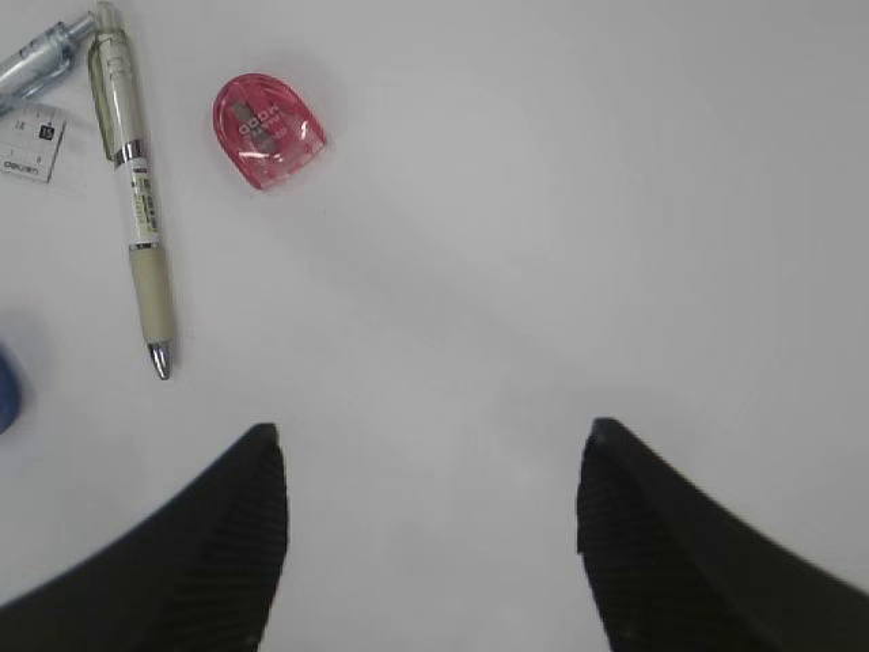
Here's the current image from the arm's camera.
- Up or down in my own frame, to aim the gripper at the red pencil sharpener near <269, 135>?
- In gripper coordinates, pointing straight at the red pencil sharpener near <269, 135> requires the gripper to move up.
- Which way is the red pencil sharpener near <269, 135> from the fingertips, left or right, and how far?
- 6.1 centimetres left to line up with the red pencil sharpener near <269, 135>.
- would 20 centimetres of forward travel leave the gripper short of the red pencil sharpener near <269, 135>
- no
